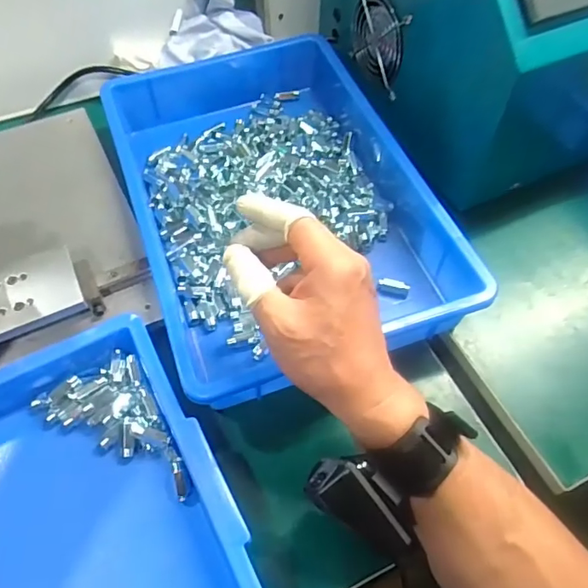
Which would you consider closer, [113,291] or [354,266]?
[354,266]

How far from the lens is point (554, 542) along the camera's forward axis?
311 millimetres

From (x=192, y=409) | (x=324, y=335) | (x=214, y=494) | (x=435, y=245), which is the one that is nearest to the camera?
(x=324, y=335)

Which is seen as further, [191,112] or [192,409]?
[191,112]

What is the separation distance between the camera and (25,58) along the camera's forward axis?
1.909 ft

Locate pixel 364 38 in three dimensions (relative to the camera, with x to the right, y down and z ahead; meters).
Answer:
(0.071, -0.259, 0.523)

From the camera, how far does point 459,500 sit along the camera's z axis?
307mm

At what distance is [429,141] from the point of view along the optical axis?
1.655 feet

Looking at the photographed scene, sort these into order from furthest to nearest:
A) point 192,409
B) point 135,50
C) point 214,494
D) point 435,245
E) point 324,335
1. point 135,50
2. point 435,245
3. point 192,409
4. point 214,494
5. point 324,335

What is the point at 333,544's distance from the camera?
0.347 metres

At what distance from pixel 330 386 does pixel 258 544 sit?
0.449ft

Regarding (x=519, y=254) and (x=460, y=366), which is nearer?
(x=460, y=366)

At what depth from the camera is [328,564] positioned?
1.122 feet

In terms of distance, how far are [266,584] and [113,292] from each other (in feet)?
0.814

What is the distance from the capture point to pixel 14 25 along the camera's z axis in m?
0.560

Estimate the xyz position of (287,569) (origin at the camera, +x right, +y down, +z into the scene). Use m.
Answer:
(-0.004, 0.184, 0.345)

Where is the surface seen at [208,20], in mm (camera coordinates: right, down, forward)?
(-95, -303, 572)

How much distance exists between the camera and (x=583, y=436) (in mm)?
391

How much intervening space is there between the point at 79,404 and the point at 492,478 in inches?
11.56

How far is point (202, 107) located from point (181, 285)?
25.8 cm

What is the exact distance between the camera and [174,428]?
1.154 feet

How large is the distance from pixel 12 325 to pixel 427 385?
0.320 meters

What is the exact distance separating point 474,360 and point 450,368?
0.83 inches
